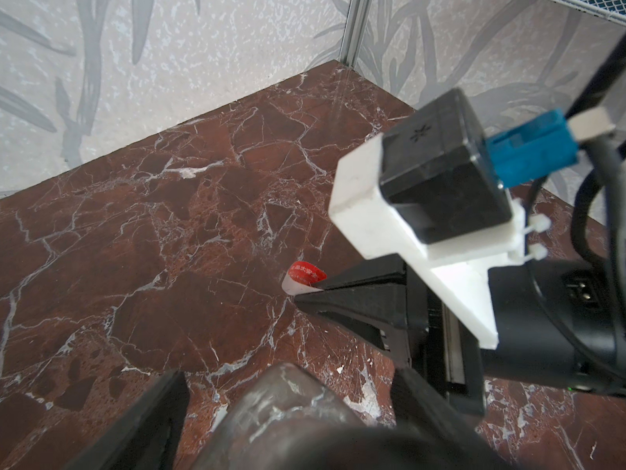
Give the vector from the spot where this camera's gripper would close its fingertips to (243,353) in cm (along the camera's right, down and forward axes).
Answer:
(-6.2, 6.2, 16.5)

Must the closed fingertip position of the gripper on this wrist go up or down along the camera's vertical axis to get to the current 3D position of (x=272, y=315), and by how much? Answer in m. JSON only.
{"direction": "down", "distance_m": 0.033}

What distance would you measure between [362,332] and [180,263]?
0.225 metres

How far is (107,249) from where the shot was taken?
0.289 metres

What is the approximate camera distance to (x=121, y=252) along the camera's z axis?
0.291 metres

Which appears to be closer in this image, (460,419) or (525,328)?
(460,419)

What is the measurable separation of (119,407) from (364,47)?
75.9 cm

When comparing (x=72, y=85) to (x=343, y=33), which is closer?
(x=72, y=85)

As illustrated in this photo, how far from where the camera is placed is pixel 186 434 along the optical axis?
0.715 feet

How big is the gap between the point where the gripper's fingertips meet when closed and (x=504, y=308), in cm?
10.0

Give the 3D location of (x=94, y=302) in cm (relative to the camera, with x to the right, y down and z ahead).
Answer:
(-23.1, 6.7, 25.7)

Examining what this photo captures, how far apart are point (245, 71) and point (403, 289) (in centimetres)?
49.6

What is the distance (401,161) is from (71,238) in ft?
1.238

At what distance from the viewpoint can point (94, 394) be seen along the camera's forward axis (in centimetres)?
21.9

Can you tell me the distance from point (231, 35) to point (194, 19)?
0.068 metres

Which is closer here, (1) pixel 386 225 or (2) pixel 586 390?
(1) pixel 386 225

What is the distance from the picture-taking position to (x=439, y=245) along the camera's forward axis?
0.092m

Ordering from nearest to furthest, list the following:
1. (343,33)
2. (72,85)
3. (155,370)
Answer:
(155,370) → (72,85) → (343,33)

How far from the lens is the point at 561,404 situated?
0.292m

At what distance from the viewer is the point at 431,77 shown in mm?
579

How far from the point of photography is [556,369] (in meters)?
0.122

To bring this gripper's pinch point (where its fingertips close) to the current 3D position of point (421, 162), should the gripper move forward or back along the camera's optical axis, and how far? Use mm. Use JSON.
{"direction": "back", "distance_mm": 22}

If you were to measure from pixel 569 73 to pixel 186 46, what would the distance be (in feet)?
1.960

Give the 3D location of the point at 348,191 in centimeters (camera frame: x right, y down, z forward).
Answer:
(1.2, -1.4, 9.1)

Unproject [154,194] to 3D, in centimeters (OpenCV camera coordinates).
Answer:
(-21.6, -5.1, 34.0)

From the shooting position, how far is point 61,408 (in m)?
0.209

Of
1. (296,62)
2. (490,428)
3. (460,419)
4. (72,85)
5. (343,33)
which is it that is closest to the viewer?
(460,419)
